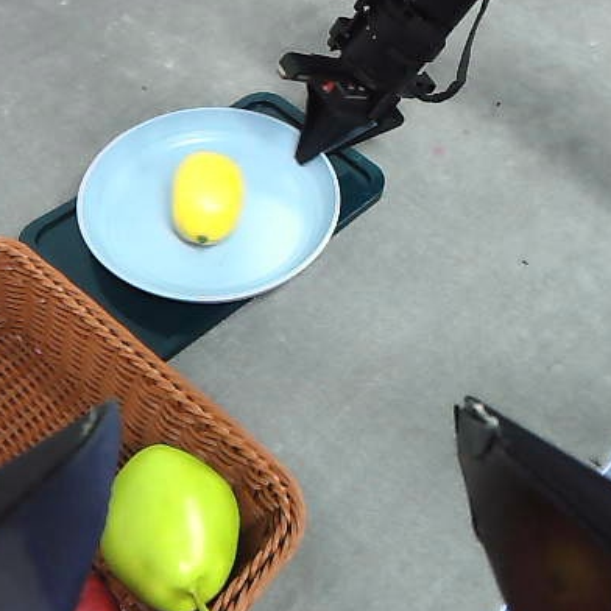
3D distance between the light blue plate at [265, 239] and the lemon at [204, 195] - 0.064 meters.
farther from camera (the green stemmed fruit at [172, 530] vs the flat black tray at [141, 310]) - The flat black tray.
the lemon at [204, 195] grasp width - 0.055 meters.
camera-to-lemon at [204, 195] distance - 0.521 meters.
